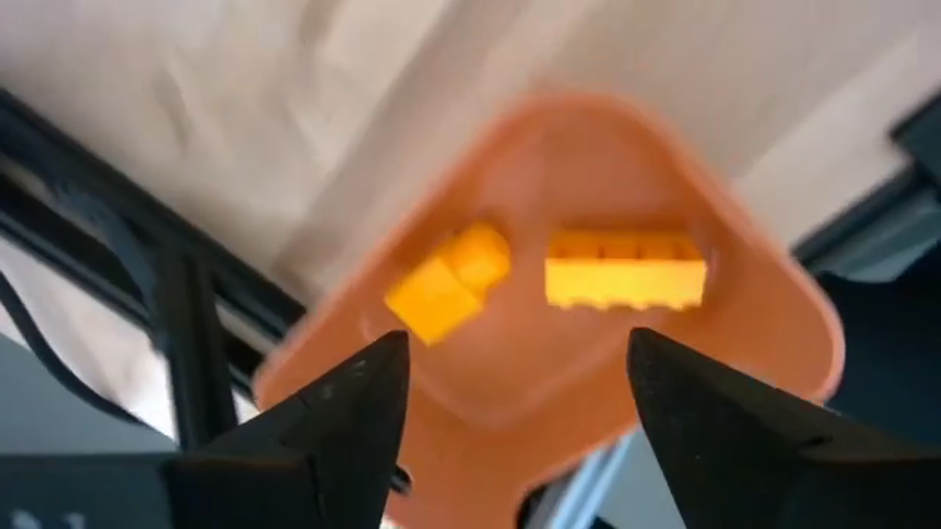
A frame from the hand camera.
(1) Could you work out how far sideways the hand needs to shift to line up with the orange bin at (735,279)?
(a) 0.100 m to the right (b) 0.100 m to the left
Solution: a
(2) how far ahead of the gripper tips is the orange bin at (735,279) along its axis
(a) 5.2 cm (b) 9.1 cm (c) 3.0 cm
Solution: b
